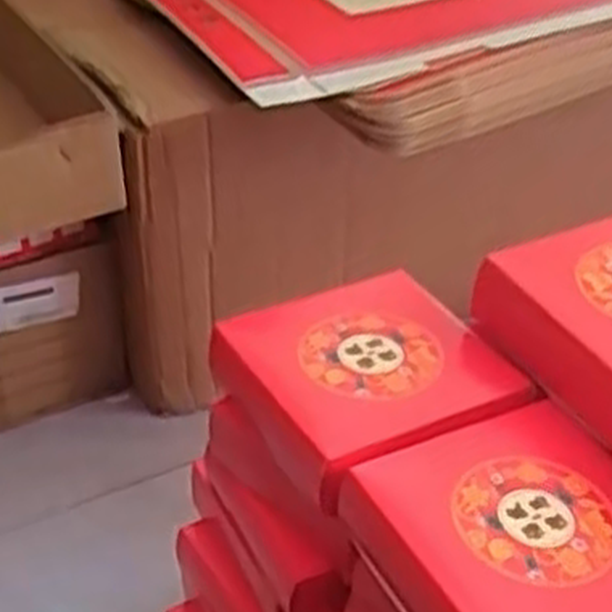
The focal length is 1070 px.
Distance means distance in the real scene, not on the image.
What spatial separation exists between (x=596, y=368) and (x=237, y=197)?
1.938 feet

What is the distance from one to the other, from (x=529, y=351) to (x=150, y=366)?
2.231 ft

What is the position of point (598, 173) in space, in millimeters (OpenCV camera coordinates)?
(343, -153, 1301)

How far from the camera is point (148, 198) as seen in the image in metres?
1.044

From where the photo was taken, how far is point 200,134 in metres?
0.995

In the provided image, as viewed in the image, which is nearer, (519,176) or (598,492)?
(598,492)

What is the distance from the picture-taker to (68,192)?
919mm

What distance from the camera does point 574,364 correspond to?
1.811 feet

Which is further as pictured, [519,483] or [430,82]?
[430,82]

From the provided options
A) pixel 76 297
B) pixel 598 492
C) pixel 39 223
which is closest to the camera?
pixel 598 492

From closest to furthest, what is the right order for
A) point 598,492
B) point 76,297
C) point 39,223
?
point 598,492 < point 39,223 < point 76,297

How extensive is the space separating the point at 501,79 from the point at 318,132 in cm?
17.4

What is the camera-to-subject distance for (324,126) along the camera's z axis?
997 mm

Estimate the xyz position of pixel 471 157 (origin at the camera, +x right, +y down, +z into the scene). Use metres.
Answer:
(0.163, -0.146, 1.096)

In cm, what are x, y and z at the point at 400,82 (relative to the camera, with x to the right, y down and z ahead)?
(8.2, -19.4, 97.7)

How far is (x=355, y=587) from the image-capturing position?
1.853ft

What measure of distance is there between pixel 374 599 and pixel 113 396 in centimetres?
69.4

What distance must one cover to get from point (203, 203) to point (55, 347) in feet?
0.762

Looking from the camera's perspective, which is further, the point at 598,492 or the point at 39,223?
the point at 39,223

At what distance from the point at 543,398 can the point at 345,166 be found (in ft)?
1.654

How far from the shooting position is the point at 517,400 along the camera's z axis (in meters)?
0.581

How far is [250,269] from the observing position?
115.7 cm

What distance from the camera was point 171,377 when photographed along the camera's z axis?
1208mm
